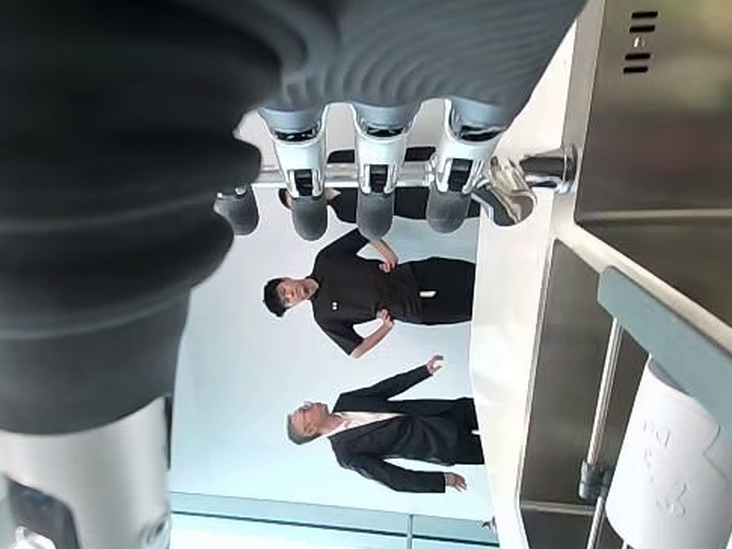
Is the surface at column 672, row 35 more distant from the camera than 0.6 metres?
no

Tell me how far into the scene the surface at column 20, row 495 sits, measured from the camera. [metres] Answer in a sentence.
Measured from the camera, the surface at column 20, row 495 is 0.060 metres away.

Check whether the distance from the camera to the surface at column 643, row 401 is below 0.13 metres.
no

Estimate the camera's range to the surface at column 518, row 489. [metres] Answer in a sentence.
The distance between the lens and the surface at column 518, row 489 is 0.609 metres.

For the surface at column 9, row 376 and the surface at column 710, row 121, whose distance to the camera is larger? Answer in a sentence.
Between the surface at column 9, row 376 and the surface at column 710, row 121, the object deeper in the scene is the surface at column 710, row 121.

Estimate depth: the surface at column 323, row 15. [metres] Answer in a sentence.
In this image, the depth of the surface at column 323, row 15 is roughly 0.062 metres.

